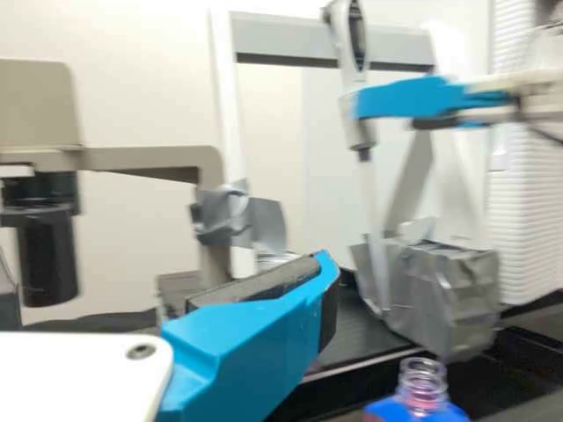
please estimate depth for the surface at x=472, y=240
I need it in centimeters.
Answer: Close to 44.7 cm.
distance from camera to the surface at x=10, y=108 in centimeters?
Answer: Depth: 30.0 cm.
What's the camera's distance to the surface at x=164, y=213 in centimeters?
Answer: Approximately 107.0 cm.
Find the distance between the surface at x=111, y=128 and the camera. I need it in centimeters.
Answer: The surface at x=111, y=128 sits about 96.3 cm away.
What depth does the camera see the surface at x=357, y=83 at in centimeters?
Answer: It's 40.7 cm away.
